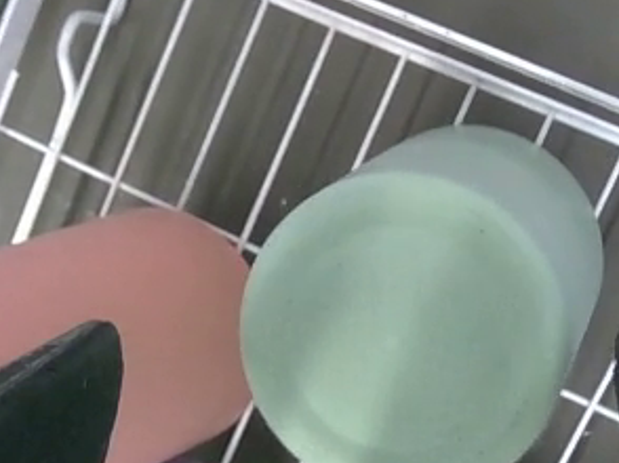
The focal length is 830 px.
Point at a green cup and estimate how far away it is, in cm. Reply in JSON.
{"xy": [417, 304], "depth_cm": 14.6}
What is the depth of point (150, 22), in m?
0.33
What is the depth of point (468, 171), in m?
0.16
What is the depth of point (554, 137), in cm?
30.8
